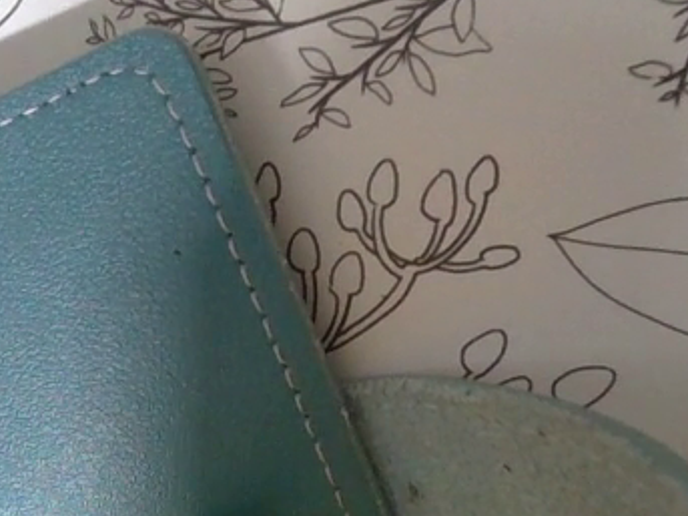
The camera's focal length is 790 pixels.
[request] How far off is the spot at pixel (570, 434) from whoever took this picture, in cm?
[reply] Its depth is about 7.9 centimeters.
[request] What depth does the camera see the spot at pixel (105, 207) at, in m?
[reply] Around 0.079 meters.
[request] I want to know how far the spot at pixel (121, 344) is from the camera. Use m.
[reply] Depth: 0.083 meters.
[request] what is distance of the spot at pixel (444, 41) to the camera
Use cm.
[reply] 7.4 centimeters from the camera.
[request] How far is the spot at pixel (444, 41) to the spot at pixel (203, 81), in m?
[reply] Looks like 0.023 meters.
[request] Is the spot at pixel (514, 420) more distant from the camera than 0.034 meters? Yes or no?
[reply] Yes.
